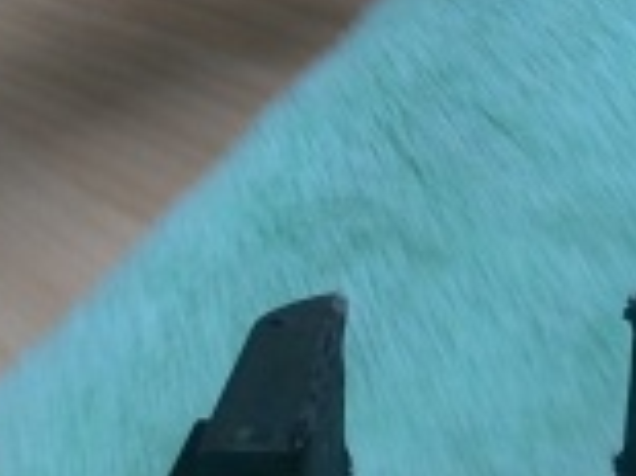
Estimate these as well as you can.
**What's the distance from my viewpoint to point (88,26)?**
approximately 271 millimetres

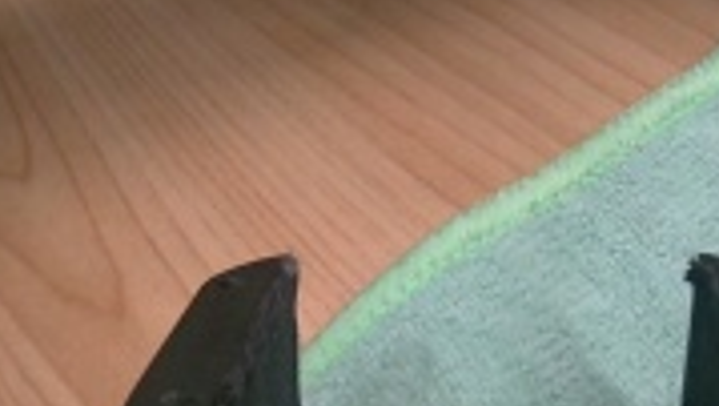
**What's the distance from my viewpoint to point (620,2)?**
approximately 179 millimetres

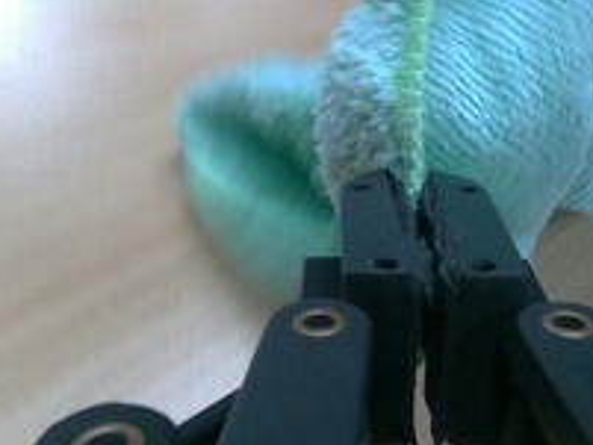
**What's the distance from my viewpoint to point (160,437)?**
approximately 63 millimetres

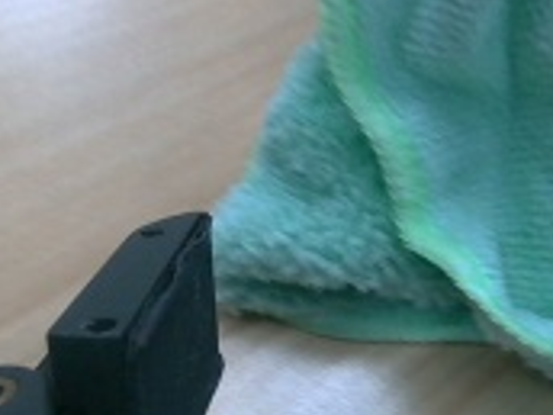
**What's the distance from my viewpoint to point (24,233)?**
approximately 166 millimetres

